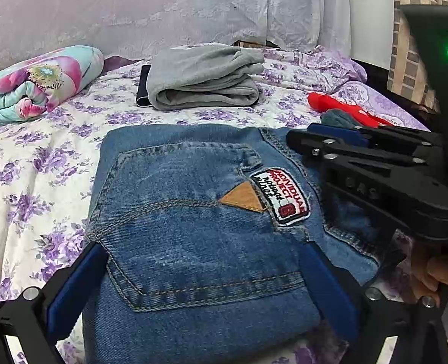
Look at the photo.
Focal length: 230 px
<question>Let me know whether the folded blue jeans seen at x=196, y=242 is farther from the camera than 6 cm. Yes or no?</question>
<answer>yes</answer>
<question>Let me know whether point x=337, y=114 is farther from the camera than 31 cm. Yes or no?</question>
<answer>yes</answer>
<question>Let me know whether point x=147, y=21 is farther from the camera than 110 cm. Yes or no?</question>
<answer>no</answer>
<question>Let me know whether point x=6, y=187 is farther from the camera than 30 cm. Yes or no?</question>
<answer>no</answer>
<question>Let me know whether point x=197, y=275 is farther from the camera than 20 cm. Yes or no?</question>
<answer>no</answer>
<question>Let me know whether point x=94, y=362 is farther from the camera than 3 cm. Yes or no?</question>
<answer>yes</answer>
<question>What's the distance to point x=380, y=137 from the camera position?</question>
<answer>about 16 cm</answer>
